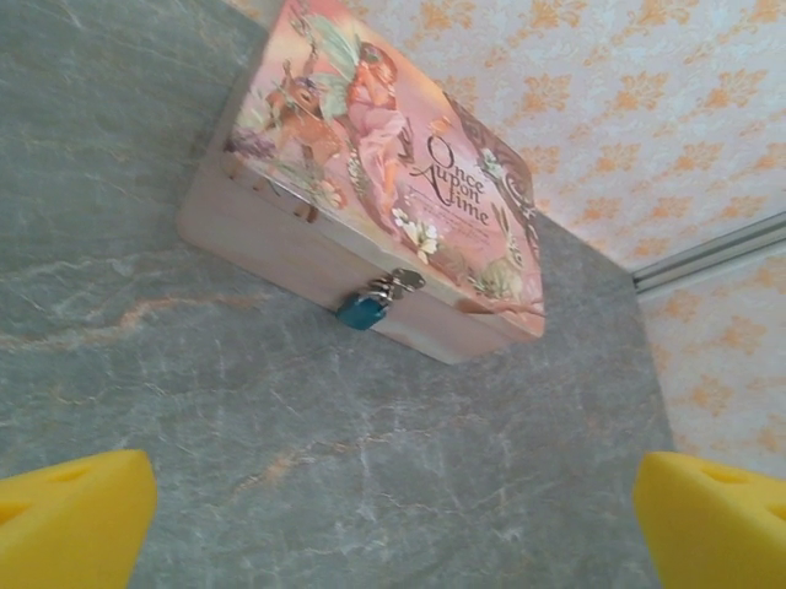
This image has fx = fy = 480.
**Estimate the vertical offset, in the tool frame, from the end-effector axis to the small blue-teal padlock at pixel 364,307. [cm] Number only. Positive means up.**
-6.8

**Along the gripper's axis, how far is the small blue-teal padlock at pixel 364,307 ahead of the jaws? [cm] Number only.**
20.3

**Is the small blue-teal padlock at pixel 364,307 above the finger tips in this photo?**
yes

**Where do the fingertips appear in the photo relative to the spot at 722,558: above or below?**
above

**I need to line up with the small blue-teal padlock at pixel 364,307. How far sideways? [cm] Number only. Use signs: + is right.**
-1.9

